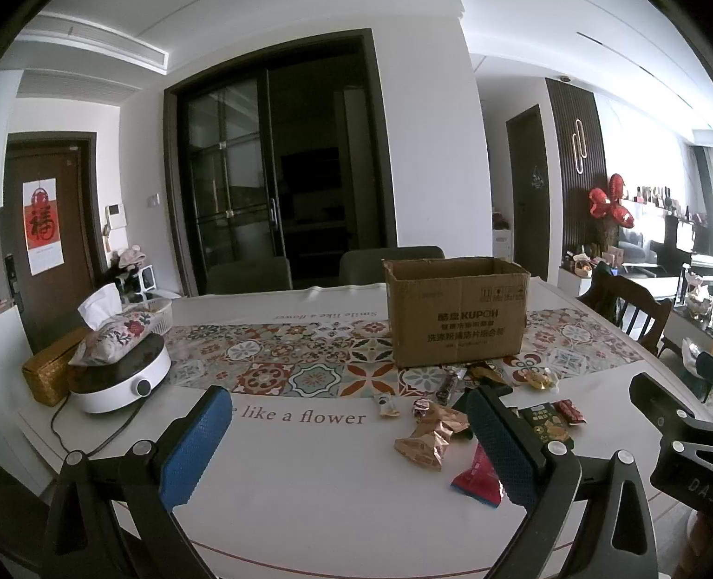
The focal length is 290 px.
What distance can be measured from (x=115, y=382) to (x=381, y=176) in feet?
5.095

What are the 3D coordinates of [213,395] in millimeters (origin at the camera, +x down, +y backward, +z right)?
(39, -91, -53)

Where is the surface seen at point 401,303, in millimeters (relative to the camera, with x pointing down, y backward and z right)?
(21, -417, 66)

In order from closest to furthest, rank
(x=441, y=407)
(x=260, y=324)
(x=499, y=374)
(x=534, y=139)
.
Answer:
(x=441, y=407) < (x=499, y=374) < (x=260, y=324) < (x=534, y=139)

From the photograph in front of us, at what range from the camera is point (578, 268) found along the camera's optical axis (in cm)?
193.8

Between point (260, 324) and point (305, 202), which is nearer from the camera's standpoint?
point (260, 324)

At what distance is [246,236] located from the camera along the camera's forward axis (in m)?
1.838

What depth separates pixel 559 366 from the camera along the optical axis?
388 millimetres

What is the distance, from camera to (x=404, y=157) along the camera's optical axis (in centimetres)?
149.2

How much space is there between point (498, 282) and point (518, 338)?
11.4 cm

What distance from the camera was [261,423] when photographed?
348mm

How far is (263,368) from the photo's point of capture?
0.491m

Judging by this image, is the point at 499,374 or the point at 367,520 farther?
the point at 499,374

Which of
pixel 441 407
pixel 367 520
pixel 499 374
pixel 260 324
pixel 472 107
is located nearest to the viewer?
pixel 367 520

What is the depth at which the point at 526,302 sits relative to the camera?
16.13 inches

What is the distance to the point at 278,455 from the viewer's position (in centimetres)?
29.1

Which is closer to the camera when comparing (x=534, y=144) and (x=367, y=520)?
(x=367, y=520)

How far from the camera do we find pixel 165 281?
1849 mm

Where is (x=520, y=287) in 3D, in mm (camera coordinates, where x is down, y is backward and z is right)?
(-6, -401, 261)

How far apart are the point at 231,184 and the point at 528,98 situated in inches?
122.43

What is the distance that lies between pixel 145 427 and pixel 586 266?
2.850m

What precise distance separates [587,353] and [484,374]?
0.810ft

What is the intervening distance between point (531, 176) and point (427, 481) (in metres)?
3.525
